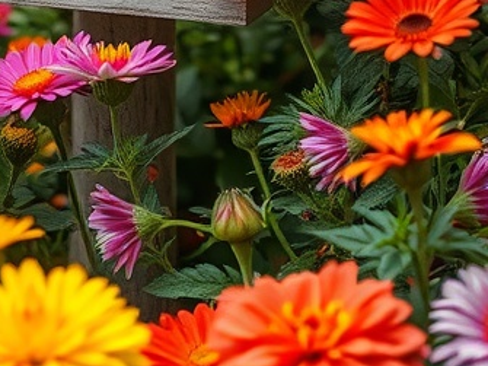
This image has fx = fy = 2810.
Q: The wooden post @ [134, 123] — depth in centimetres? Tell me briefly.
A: Around 142.3 cm.
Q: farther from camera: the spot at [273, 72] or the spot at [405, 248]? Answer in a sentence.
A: The spot at [273, 72] is further away.
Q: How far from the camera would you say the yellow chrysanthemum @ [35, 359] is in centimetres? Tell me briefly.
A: Looks like 102.5 cm.
